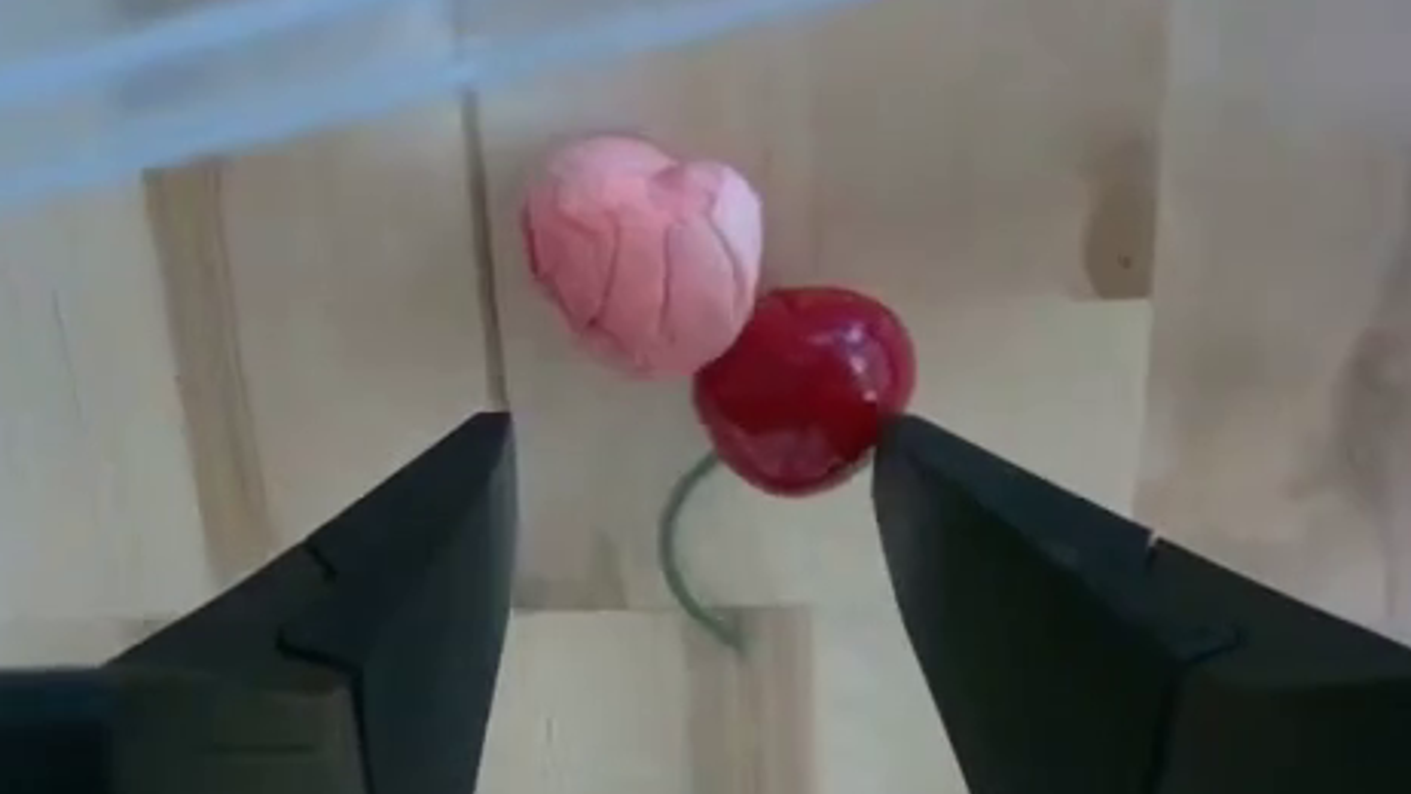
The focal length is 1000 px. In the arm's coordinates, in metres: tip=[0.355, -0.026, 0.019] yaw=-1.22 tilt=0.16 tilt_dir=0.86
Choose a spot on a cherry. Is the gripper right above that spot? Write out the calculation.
Cherry: at (807, 389)
Spot straight below the gripper: (723, 422)
Error right in the image ≈ 0.009 m
Error up in the image ≈ 0.005 m
Image right, in the arm's axes = (cos(yaw), sin(yaw)) = (cos(-1.22), sin(-1.22)) = (0.344, -0.939)
Image up, in the arm's axes = (-sin(yaw), cos(yaw)) = (0.939, 0.344)
Move = error right × image right + error up × image up = 0.009 × (0.344, -0.939) + 0.005 × (0.939, 0.344) = (0.008, -0.007) m
Goal = tip + move = (0.355, -0.026) + (0.008, -0.007) = (0.363, -0.033) m
Distance to move = √(0.008² + (-0.007)²) = 0.011 m
Lined up (within 0.02 m)? 0.011 < 0.02, so yes
